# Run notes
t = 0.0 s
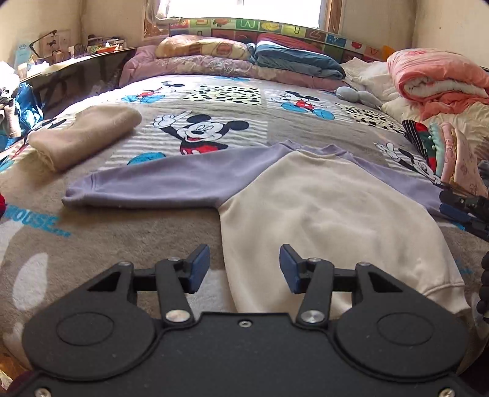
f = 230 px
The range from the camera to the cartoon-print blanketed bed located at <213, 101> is 696 mm.
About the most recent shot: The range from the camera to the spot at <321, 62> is 1131 mm.
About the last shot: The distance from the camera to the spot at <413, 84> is 707 mm.
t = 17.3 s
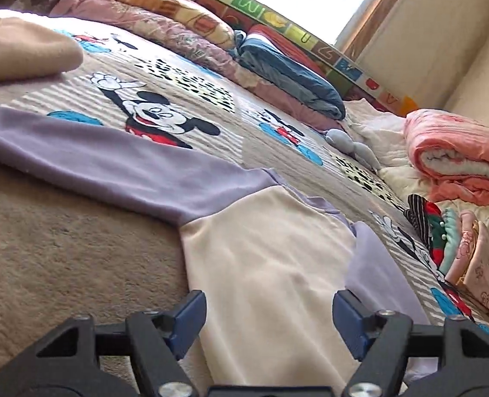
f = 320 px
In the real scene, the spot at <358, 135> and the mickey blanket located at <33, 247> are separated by 1412 mm, point to point.
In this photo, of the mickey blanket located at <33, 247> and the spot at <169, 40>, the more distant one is the spot at <169, 40>.
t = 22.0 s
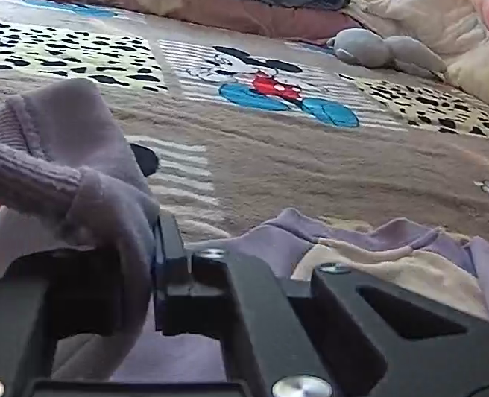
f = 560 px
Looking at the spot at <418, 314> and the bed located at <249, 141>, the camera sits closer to the spot at <418, 314>.
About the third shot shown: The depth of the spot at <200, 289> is 101 mm.
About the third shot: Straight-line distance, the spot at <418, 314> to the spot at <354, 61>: 1063 mm.
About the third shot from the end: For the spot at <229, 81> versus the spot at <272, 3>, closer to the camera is the spot at <229, 81>.
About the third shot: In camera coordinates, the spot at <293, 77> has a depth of 864 mm.
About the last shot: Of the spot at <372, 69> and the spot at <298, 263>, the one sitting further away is the spot at <372, 69>.
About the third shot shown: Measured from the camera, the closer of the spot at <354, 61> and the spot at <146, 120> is the spot at <146, 120>.
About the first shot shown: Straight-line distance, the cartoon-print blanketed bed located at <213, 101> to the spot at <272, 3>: 1398 mm.
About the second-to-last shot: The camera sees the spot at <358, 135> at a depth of 1376 mm.
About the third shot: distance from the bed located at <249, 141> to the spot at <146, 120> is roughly 99 mm
